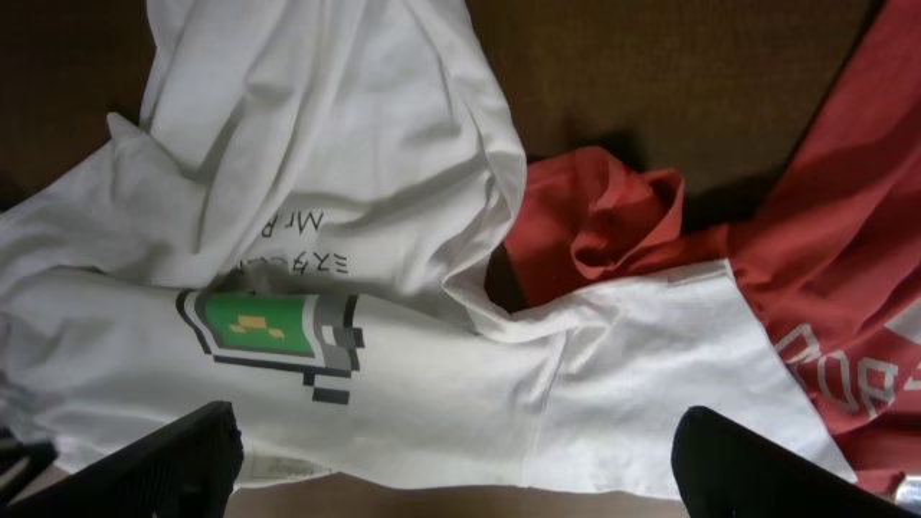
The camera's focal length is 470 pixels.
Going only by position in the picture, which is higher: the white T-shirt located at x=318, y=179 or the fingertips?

the white T-shirt located at x=318, y=179

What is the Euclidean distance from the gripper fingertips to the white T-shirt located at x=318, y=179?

24.0 cm

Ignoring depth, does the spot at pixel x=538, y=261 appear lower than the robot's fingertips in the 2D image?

no

